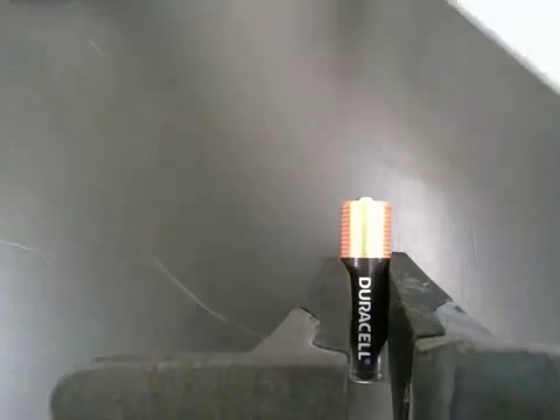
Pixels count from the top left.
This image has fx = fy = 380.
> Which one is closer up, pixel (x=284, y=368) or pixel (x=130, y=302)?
pixel (x=284, y=368)
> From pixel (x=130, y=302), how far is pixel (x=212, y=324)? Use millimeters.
37
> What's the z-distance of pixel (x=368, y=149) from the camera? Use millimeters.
167
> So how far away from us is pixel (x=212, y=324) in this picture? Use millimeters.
157
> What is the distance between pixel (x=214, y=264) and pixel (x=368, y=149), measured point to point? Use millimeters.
83
